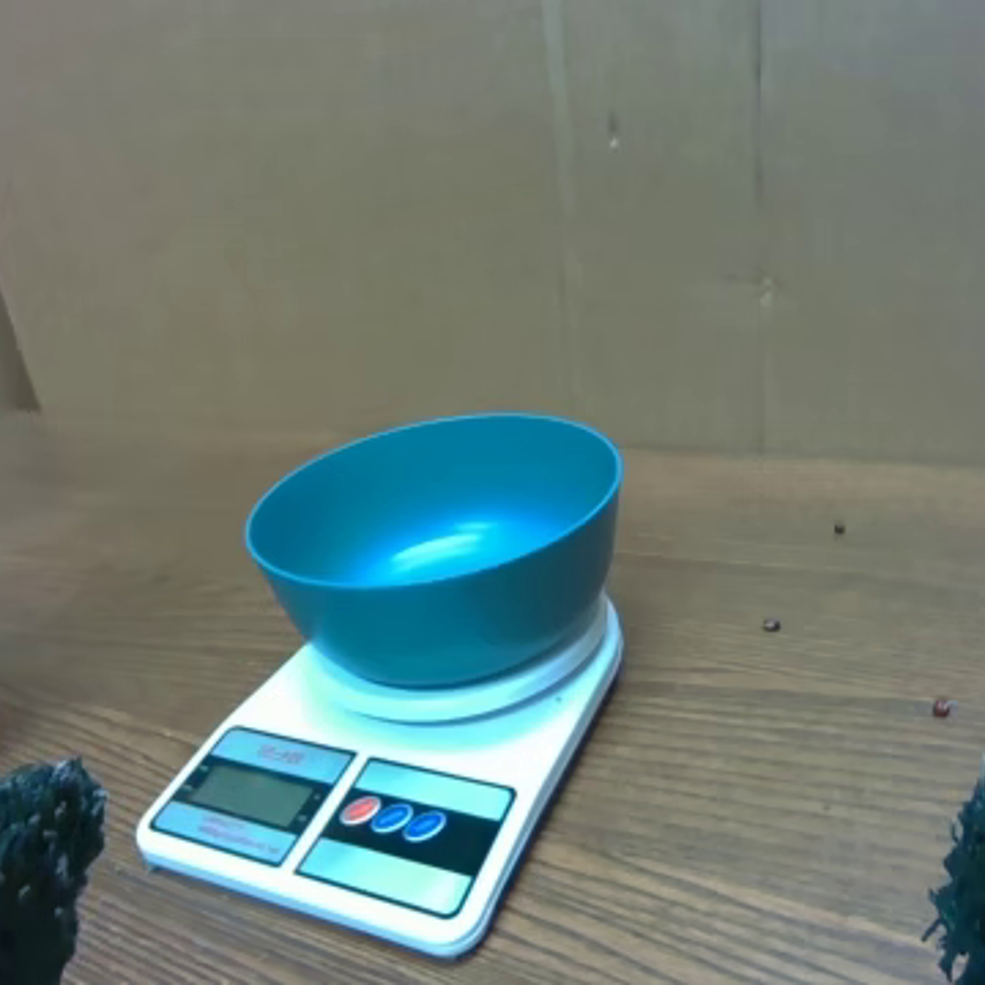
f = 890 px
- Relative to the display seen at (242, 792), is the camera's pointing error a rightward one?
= yes
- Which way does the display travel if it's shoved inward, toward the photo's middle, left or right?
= right
